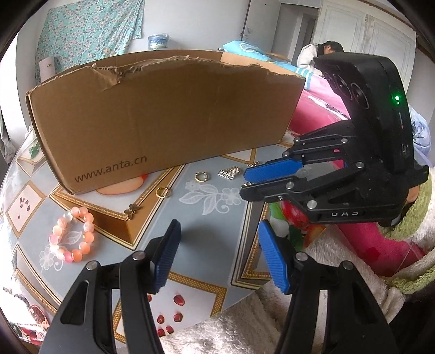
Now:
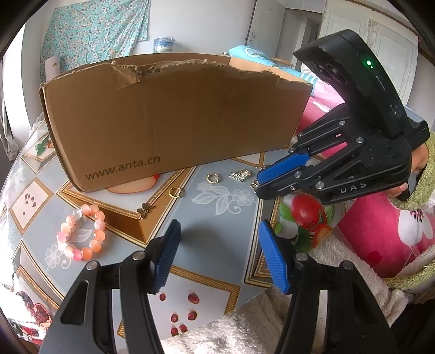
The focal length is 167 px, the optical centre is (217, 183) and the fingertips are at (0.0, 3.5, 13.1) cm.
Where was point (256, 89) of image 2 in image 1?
[244, 84]
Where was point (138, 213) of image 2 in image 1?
[126, 214]
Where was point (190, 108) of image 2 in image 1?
[174, 106]
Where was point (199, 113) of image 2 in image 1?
[183, 111]
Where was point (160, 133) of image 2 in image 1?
[144, 133]
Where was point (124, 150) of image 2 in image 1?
[109, 152]
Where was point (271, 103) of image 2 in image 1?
[261, 97]
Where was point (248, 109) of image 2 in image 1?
[236, 105]
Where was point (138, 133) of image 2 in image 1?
[121, 134]
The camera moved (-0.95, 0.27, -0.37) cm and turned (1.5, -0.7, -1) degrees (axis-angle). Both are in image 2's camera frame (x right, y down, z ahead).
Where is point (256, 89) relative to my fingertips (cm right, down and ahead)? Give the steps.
Same point in image 1: (244, 84)
Lens distortion: too large to triangulate
Estimated depth ~ 14.2 cm
Right of the camera ~ 3.8 cm
Down from the camera ~ -9.3 cm
From the fingertips = (right, down, depth) - fingertips = (3.8, -9.3, 14.2) - (0.0, 3.5, 13.1) = (3.8, -12.8, 1.1) cm
Between the fingers? no
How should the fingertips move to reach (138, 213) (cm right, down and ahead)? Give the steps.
Same point in image 1: (126, 214)
Lens distortion: too large to triangulate
Estimated depth ~ 13.0 cm
Right of the camera ~ -6.7 cm
Down from the camera ~ 2.5 cm
From the fingertips = (right, down, depth) - fingertips = (-6.7, 2.5, 13.0) - (0.0, 3.5, 13.1) = (-6.7, -1.0, -0.1) cm
Between the fingers? no
